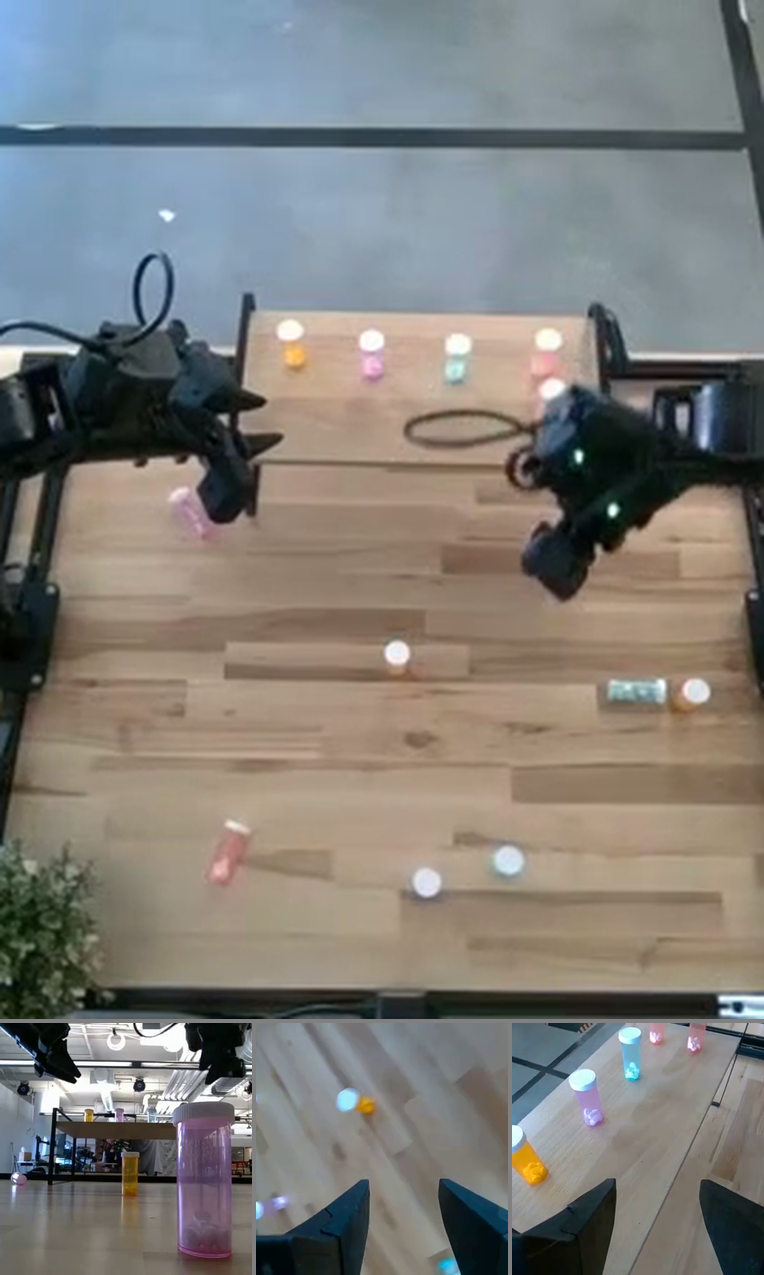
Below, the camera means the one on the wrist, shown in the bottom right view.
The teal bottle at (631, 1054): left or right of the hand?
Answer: left
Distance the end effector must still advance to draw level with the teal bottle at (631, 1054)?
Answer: 21.1cm
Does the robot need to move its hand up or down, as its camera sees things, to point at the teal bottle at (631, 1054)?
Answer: up
